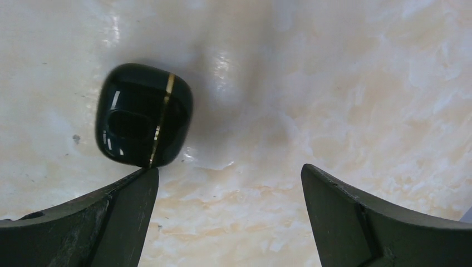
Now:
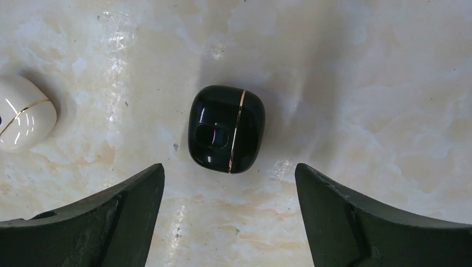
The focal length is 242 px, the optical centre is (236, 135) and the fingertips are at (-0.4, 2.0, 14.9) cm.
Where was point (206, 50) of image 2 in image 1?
[116, 17]
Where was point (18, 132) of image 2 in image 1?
out of view
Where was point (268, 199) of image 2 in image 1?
[192, 190]
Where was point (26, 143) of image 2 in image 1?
out of view
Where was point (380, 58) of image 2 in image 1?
[301, 46]
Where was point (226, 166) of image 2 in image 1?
[145, 159]
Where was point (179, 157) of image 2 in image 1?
[82, 151]
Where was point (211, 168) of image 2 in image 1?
[126, 163]
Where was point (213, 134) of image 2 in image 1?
[129, 123]
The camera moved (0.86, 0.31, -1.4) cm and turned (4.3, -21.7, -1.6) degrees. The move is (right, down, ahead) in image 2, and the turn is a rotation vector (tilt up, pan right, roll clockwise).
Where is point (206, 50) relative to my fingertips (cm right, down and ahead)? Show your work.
Match in image 1: (116, 17)
Lens distortion: small, but the shift is too small to rely on once the turn is undone
Depth ≈ 14.4 cm
Right of the camera = (x − centre x) × depth / focal length = (206 − 236) × 14.4 / 242 = -1.8 cm
Down from the camera = (y − centre y) × depth / focal length = (50 − 135) × 14.4 / 242 = -5.1 cm
From the fingertips = (right, down, depth) − fingertips = (-1.8, -5.1, 14.4) − (-0.4, 2.0, 14.9) = (-1.4, -7.1, -0.5) cm
Between the fingers? no
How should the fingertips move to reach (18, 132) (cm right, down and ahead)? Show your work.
Match in image 1: out of view, so can't triangulate
Depth ≈ 15.7 cm
Right of the camera ≈ -14.4 cm
Down from the camera ≈ -0.2 cm
From the fingertips = (right, down, depth) − fingertips = (-14.4, -0.2, 15.7) − (-0.4, 2.0, 14.9) = (-14.0, -2.2, 0.8) cm
Between the fingers? no
